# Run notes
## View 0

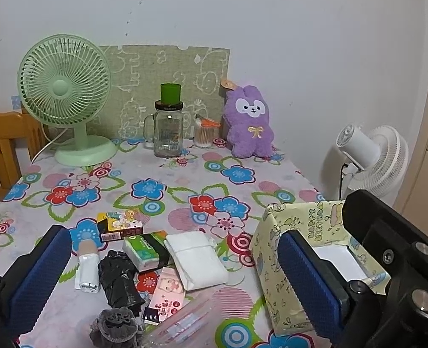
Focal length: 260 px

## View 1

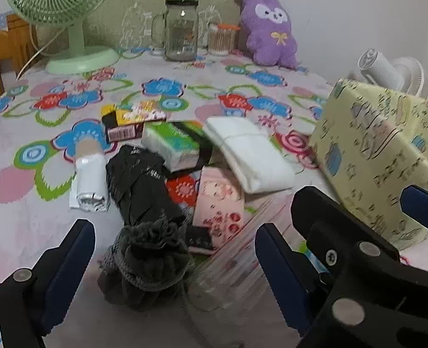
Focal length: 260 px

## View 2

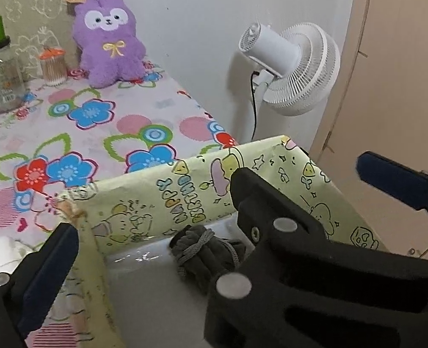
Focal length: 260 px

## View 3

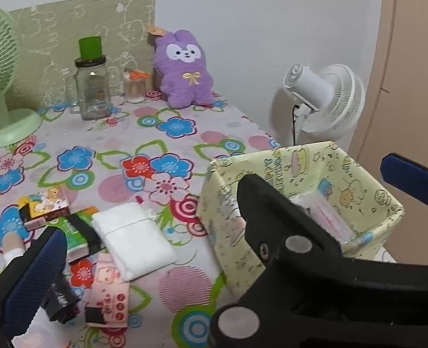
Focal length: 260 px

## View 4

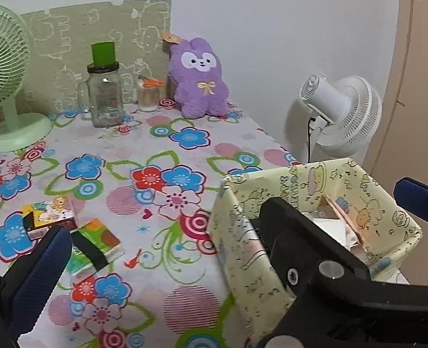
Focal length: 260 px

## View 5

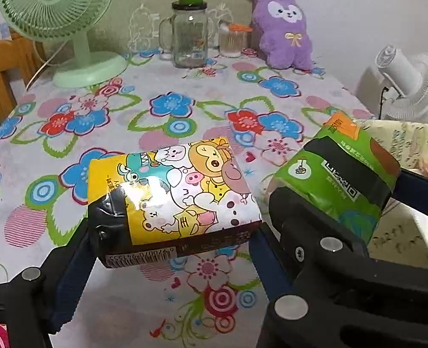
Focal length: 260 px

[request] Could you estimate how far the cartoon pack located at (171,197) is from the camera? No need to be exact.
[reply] approx. 11 cm
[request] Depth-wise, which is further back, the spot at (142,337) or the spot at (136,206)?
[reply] the spot at (142,337)
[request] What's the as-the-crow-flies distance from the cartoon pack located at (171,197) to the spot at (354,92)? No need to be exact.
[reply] approx. 94 cm
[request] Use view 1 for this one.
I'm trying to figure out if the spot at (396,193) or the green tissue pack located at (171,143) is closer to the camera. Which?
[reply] the spot at (396,193)
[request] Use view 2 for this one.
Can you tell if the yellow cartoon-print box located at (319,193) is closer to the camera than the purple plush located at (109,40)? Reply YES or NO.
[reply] YES
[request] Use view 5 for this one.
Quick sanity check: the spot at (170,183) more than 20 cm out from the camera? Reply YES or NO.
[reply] NO
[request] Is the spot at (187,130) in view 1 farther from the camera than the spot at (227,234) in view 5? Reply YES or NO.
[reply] YES
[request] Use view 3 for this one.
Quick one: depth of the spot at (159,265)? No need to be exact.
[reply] approx. 27 cm
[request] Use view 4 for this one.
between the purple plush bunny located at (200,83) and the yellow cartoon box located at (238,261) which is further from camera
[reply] the purple plush bunny
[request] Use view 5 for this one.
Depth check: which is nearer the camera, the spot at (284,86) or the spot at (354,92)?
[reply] the spot at (284,86)
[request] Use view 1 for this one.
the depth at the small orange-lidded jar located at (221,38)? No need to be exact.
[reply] approx. 58 cm
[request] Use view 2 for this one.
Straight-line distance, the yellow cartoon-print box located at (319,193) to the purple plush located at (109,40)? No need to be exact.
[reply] approx. 45 cm
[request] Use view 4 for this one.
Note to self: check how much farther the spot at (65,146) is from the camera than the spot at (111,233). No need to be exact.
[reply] approx. 19 cm
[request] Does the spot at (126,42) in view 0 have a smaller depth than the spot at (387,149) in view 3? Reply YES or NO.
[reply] YES
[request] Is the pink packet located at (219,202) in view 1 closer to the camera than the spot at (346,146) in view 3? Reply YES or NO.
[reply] YES
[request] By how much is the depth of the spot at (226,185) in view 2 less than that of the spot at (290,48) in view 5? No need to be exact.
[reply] 30 cm
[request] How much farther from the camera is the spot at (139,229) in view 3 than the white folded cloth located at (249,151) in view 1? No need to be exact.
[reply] 5 cm
